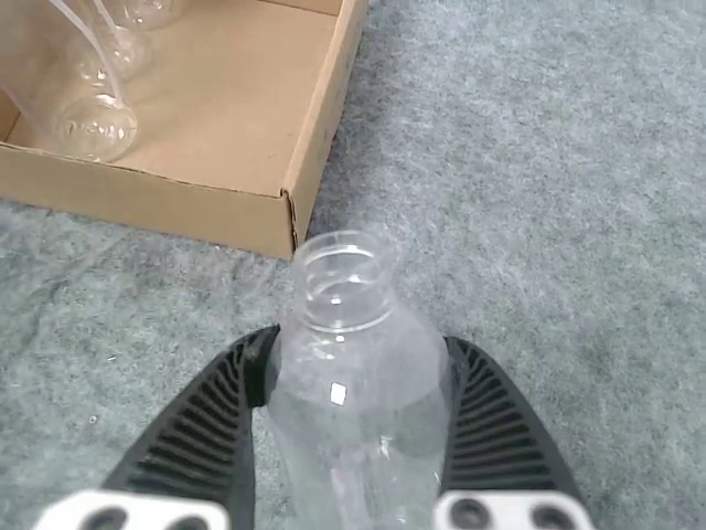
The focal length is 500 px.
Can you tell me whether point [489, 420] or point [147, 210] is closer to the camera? Point [489, 420]
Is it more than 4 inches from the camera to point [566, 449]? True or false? True
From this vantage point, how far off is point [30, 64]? 9.8 inches
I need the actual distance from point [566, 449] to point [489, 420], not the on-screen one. 5.3 inches
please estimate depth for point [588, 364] 8.9 inches
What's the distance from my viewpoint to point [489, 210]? 10.2 inches
